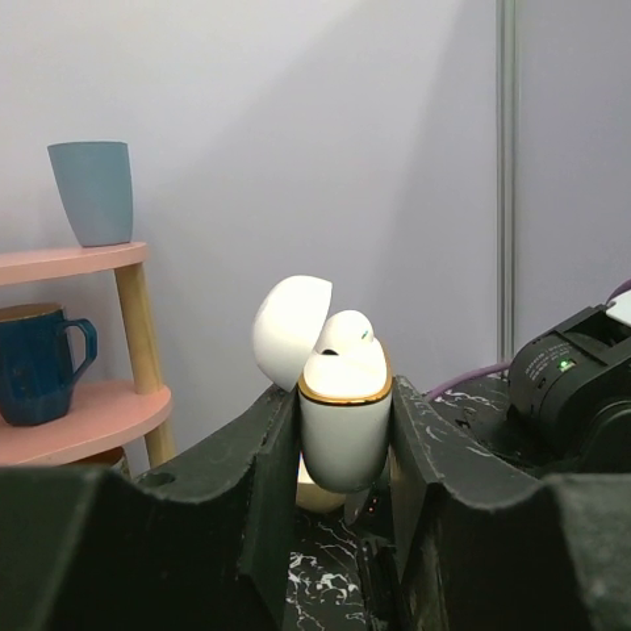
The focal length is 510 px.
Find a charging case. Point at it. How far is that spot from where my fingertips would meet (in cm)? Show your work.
Where the fingertips would meet: pixel (343, 387), depth ≈ 14.9 cm
Charging case: pixel (343, 388), depth ≈ 11.4 cm
Ahead = object depth - fingertip depth = 11.4 - 14.9 = -3.5 cm
Right of the fingertips ≈ 0.0 cm
Down from the fingertips ≈ -0.4 cm
Total distance = √(ahead² + right² + down²) = √((-3.5)² + 0.0² + (-0.4)²) = 3.5 cm
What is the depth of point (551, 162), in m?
0.941
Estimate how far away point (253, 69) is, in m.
0.713
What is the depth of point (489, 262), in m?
1.057
